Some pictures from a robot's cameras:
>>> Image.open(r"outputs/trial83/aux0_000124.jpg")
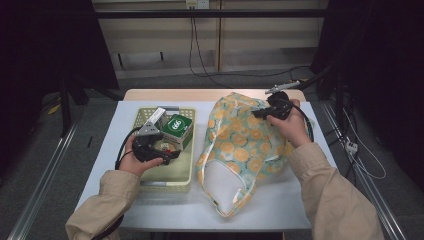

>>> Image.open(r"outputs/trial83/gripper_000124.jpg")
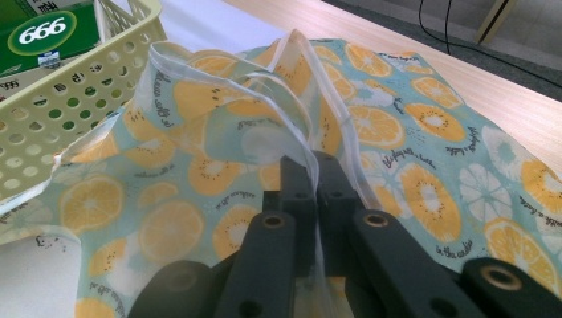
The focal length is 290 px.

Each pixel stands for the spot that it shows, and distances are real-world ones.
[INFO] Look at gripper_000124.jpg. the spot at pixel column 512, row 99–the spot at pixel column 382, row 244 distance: 32 centimeters
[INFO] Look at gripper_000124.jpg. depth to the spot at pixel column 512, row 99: 28 centimeters
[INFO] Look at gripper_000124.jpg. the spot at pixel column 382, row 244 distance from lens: 6 centimeters
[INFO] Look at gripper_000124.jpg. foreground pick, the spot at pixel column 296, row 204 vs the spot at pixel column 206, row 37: the spot at pixel column 296, row 204
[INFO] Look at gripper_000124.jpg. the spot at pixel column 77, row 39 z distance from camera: 22 centimeters
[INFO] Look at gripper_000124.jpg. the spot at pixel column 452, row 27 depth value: 127 centimeters
